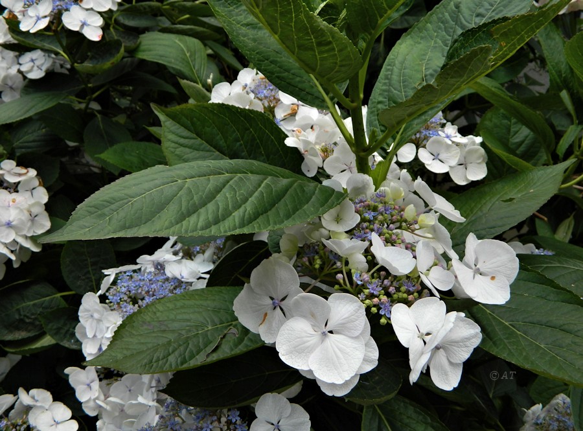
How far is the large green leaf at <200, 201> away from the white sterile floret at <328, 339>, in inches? 3.4
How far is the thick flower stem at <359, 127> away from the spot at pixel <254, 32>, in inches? 2.9
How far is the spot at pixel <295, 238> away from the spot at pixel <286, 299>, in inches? 1.2
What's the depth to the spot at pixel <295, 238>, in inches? 16.3
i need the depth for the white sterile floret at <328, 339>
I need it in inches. 15.1
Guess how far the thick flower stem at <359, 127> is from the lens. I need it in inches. 16.9
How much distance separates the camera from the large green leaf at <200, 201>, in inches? 14.6
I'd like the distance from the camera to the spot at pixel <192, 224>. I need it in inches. 14.3
